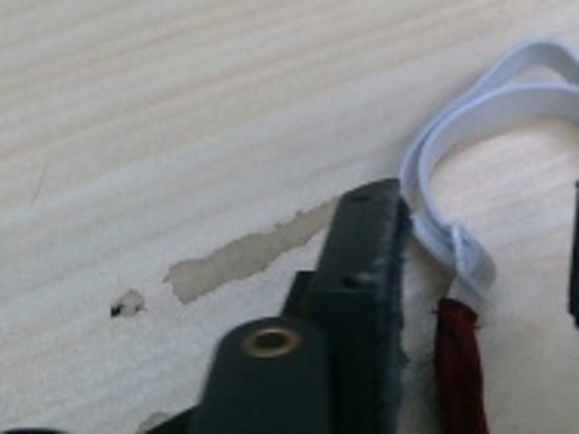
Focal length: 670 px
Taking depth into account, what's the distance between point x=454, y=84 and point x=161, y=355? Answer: About 8.0 cm apart.
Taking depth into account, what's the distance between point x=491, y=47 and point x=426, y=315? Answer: About 6.4 cm apart.
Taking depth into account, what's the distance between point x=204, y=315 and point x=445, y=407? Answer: About 4.7 cm apart.
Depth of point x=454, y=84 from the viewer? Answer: Somewhere near 14.2 cm.
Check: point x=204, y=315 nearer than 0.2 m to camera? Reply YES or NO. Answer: YES
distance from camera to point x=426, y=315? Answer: The camera is 12.3 cm from point x=426, y=315.
